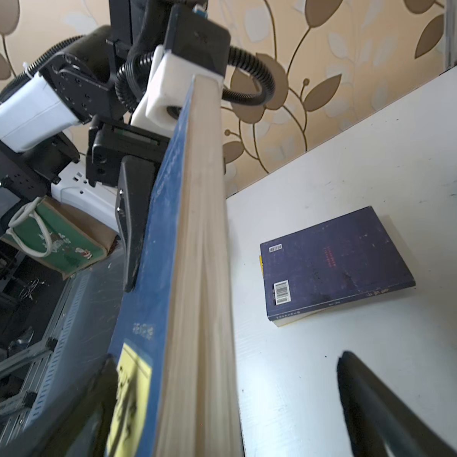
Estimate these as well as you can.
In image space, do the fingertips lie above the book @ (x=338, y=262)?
No.
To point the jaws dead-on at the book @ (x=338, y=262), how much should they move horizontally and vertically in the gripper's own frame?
You'd move 182 mm to the right and 144 mm down.
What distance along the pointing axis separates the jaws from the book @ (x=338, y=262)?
276 mm more.
